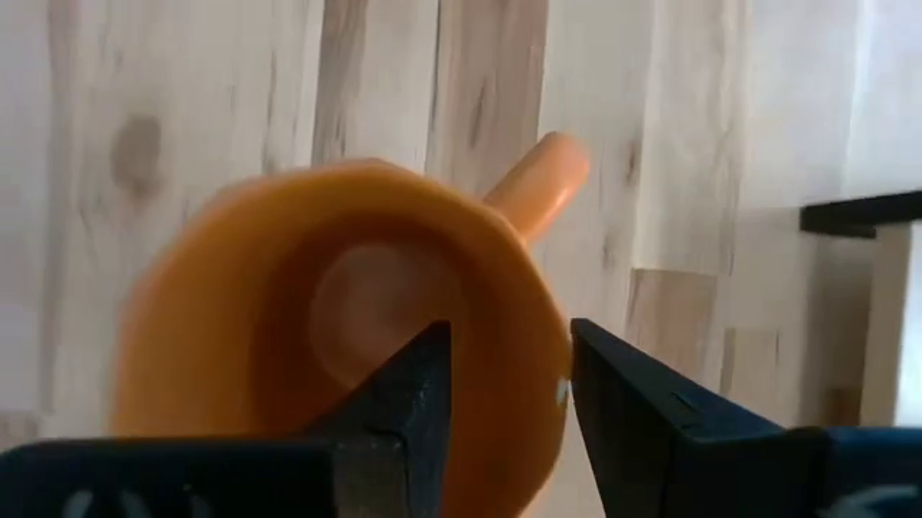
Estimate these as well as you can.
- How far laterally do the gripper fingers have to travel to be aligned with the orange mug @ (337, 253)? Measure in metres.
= left 0.050
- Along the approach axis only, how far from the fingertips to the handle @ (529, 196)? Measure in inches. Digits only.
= 0.4
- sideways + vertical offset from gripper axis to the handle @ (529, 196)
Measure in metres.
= right 0.003, up 0.032
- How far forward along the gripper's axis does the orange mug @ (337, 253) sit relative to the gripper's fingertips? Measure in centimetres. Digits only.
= 3.6
